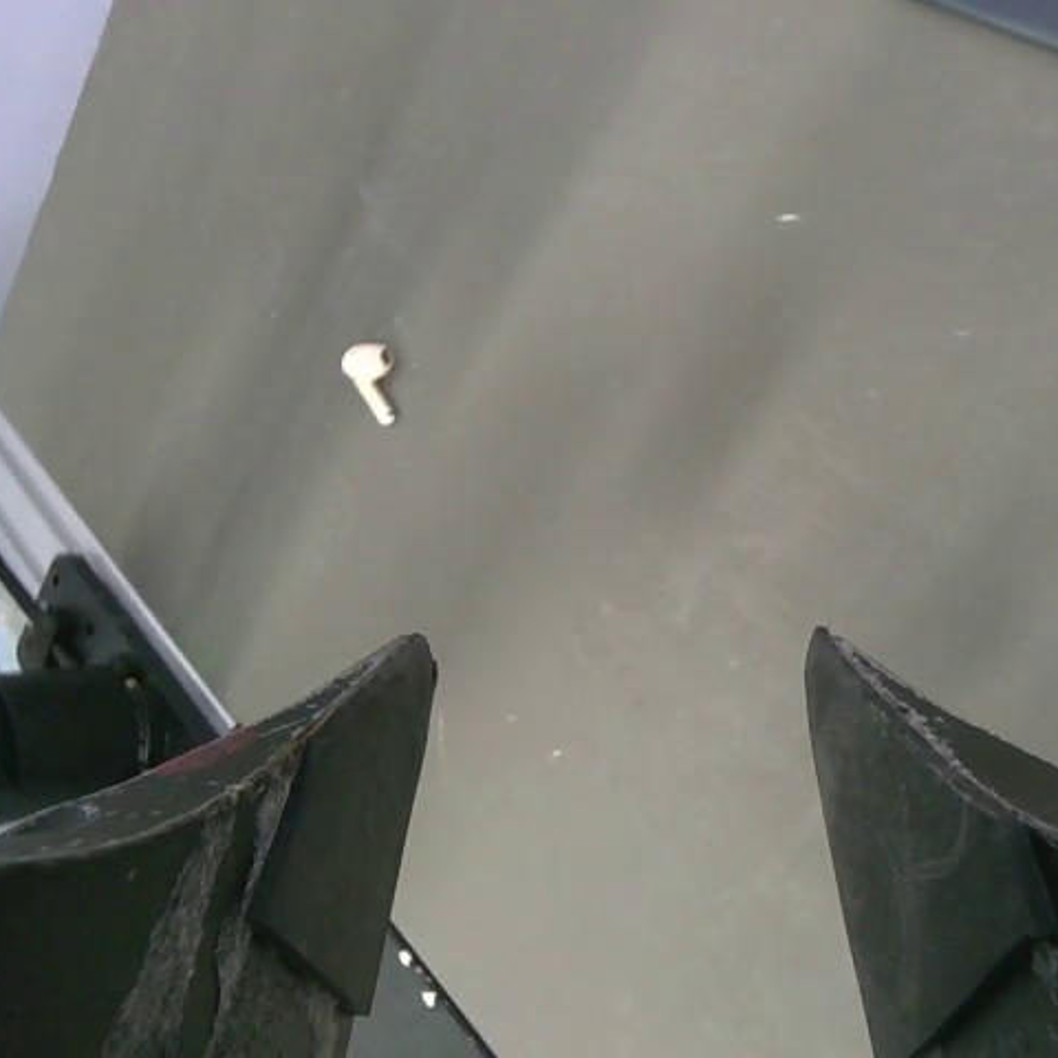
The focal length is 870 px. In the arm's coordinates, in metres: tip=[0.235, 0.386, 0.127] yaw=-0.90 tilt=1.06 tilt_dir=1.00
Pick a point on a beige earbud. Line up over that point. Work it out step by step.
Beige earbud: pixel (364, 362)
Spot straight below the gripper: (818, 644)
Gap right in the image ≈ -0.171 m
Gap up in the image ≈ 0.103 m
Image right, in the arm's axes = (cos(yaw), sin(yaw)) = (cos(-0.90), sin(-0.90)) = (0.622, -0.783)
Image up, in the arm's axes = (-sin(yaw), cos(yaw)) = (0.783, 0.622)
Move = gap right × image right + gap up × image up = -0.171 × (0.622, -0.783) + 0.103 × (0.783, 0.622) = (-0.026, 0.198) m
Goal = tip + move = (0.235, 0.386) + (-0.026, 0.198) = (0.209, 0.584) m
Distance to move = √((-0.026)² + 0.198²) = 0.200 m
Lined up before the move (within 0.02 m)? 0.200 ≥ 0.02, so no
